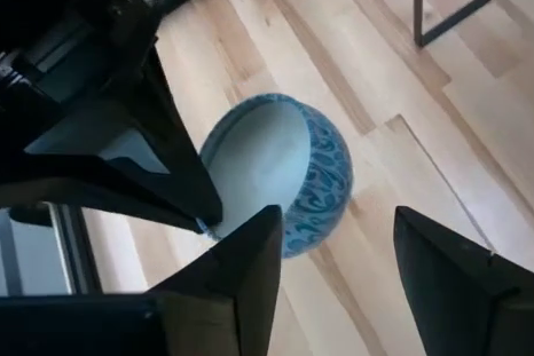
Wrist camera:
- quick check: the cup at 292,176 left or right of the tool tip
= left
